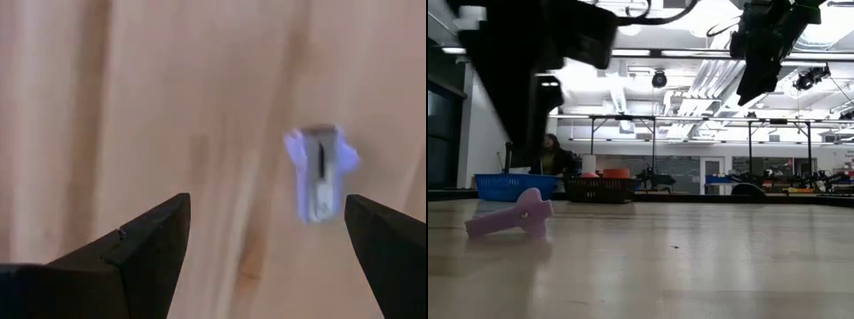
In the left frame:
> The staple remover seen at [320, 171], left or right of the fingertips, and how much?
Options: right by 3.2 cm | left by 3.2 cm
right by 3.2 cm
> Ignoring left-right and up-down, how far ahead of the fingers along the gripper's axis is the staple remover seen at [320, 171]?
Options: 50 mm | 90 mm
50 mm
